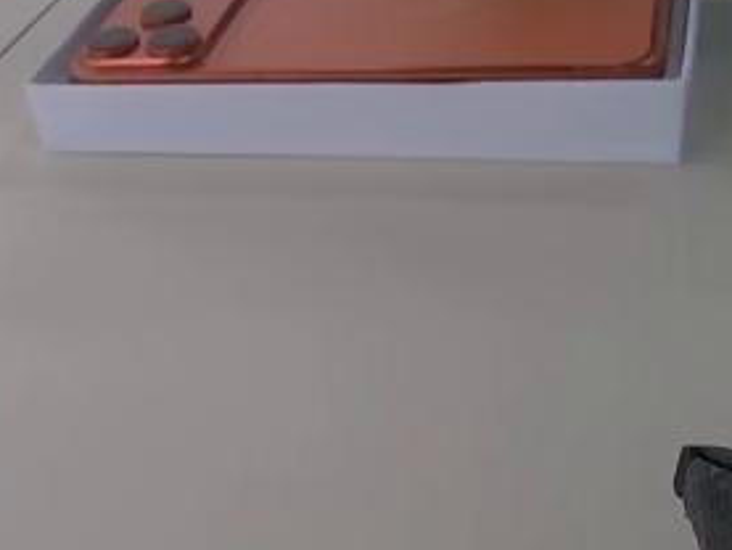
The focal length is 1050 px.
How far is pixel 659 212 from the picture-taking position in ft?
0.796

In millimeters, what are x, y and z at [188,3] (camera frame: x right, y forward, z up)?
(-52, 310, 79)

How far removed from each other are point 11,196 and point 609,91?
0.524 ft

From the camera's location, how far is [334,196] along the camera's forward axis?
0.875 ft

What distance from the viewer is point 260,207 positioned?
0.880 feet

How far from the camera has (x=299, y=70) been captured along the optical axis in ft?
0.917

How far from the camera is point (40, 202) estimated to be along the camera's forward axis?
285 millimetres

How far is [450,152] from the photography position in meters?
0.272

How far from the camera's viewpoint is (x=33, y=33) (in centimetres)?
37.3

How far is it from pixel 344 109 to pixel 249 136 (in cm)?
2.9

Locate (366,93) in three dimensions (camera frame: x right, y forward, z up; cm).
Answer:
(-0.1, 26.9, 4.5)

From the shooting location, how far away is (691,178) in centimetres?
25.2

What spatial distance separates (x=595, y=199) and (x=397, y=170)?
0.166ft

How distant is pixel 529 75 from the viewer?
10.27 inches

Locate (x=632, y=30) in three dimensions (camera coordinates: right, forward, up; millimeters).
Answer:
(63, 270, 58)
